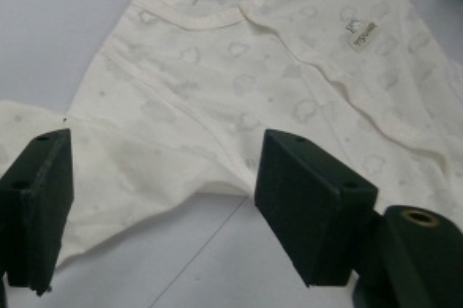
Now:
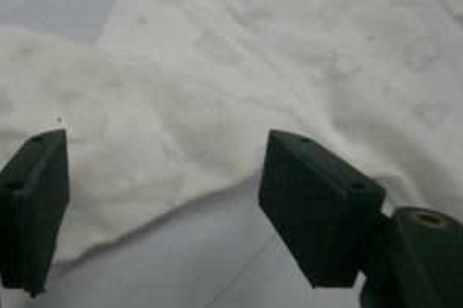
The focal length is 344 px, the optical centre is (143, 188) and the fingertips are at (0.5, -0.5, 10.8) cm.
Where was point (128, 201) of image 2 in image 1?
[94, 223]
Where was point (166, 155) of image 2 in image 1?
[121, 190]
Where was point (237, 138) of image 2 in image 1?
[171, 176]
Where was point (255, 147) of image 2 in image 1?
[184, 182]
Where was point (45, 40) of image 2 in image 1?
[31, 110]
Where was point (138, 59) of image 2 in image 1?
[99, 121]
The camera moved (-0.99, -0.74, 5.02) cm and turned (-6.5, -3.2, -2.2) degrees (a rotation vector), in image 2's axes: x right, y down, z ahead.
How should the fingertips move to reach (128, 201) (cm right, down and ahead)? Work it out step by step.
Same point in image 1: (94, 223)
Lens distortion: small
Corrected for the turn = (94, 223) rotated by (6.5, 3.2, 2.2) degrees = (113, 182)
Parallax in y = 182 − 201 = -19 px
Pixels from centre = 182 − 188 = -6 px
Depth = (focal length × move down − pixels from centre × move ahead) ÷ parallax = (344 × (-0.74) − (-6) × 5.02) ÷ (-19) = (-254.56 − (-30.12)) ÷ (-19) = -224.44 ÷ (-19) = 11.8 cm
Right of the camera = (x − centre x) × depth ÷ focal length = (128 − 143) × 11.8 ÷ 344 = -0.5 cm
Down from the camera = (y − centre y) × depth ÷ focal length = (201 − 188) × 11.8 ÷ 344 = 0.4 cm
From the fingertips = (right, down, depth) − fingertips = (-0.5, 0.4, 11.8) − (0.5, -0.5, 10.8) = (-1.0, 0.9, 1.0) cm
If I closed now, would that point be between the fingertips? maybe
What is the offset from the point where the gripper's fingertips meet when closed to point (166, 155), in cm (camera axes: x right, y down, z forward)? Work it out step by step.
Same point in image 1: (121, 190)
Lens distortion: small
Corrected for the turn = (121, 190) rotated by (6.5, 3.2, 2.2) degrees = (141, 150)
Parallax in x = 141 − 166 = -25 px
Pixels from centre = 141 − 143 = -2 px
Depth = (focal length × move right − pixels from centre × move ahead) ÷ parallax = (344 × (-0.99) − (-2) × 5.02) ÷ (-25) = (-340.56 − (-10.04)) ÷ (-25) = -330.52 ÷ (-25) = 13.2 cm
Right of the camera = (x − centre x) × depth ÷ focal length = (166 − 143) × 13.2 ÷ 344 = 0.9 cm
Down from the camera = (y − centre y) × depth ÷ focal length = (155 − 188) × 13.2 ÷ 344 = -1.3 cm
From the fingertips = (right, down, depth) − fingertips = (0.9, -1.3, 13.2) − (0.5, -0.5, 10.8) = (0.4, -0.8, 2.4) cm
If I closed now, would that point be between the fingertips? no
